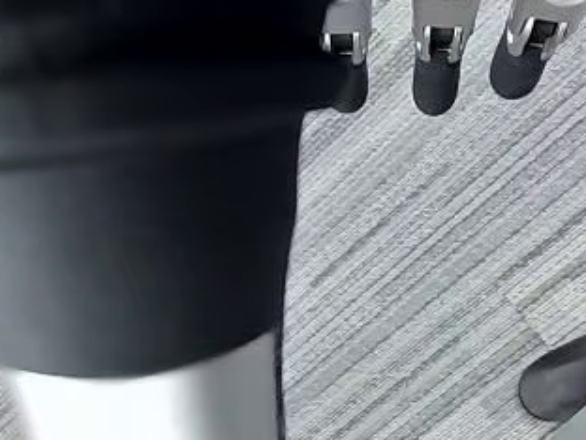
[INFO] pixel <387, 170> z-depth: 25 inches
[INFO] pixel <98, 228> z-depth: 2 inches
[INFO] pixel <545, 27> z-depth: 6 inches
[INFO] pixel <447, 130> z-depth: 24 inches
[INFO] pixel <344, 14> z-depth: 5 inches
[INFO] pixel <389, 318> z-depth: 24 inches
